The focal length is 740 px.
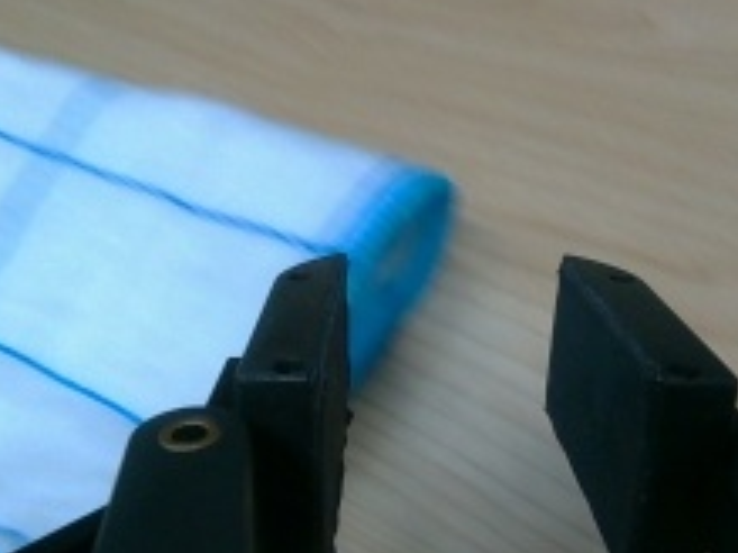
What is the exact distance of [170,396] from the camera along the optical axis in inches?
5.69

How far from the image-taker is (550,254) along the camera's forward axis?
0.591 ft

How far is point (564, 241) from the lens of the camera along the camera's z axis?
18.2cm

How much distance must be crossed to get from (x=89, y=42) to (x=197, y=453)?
0.252 m

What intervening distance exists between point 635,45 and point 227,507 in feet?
0.705

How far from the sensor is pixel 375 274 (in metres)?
0.156

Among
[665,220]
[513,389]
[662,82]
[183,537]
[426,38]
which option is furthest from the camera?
[426,38]

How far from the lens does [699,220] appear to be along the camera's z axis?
7.10 inches

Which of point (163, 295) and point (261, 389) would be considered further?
point (163, 295)

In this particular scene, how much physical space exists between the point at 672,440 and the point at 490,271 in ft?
0.353

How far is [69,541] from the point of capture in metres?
0.065

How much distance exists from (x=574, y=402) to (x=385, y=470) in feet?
0.212

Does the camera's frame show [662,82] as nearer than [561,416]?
No

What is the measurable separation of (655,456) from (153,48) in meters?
0.244

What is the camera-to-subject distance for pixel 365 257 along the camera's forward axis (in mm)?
150

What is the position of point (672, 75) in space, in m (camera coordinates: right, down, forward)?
(0.091, -0.060, 0.218)

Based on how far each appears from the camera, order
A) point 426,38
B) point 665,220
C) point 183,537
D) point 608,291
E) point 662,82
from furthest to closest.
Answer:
point 426,38, point 662,82, point 665,220, point 608,291, point 183,537

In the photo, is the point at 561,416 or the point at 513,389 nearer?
the point at 561,416

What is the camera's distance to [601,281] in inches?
3.70

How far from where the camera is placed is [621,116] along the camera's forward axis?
8.23 inches

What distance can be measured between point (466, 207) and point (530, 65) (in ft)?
0.212

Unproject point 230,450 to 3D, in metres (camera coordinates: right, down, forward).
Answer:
(-0.013, 0.016, 0.068)

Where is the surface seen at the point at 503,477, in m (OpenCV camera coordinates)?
(0.027, 0.040, 0.145)
